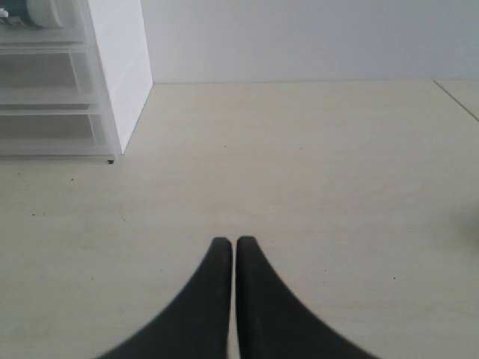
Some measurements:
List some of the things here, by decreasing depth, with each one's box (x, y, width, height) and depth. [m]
1. white plastic drawer shelf: [0, 109, 109, 47]; 0.460 m
2. white plastic drawer shelf: [0, 51, 95, 54]; 0.419 m
3. white plastic drawer shelf: [0, 0, 85, 48]; 0.381 m

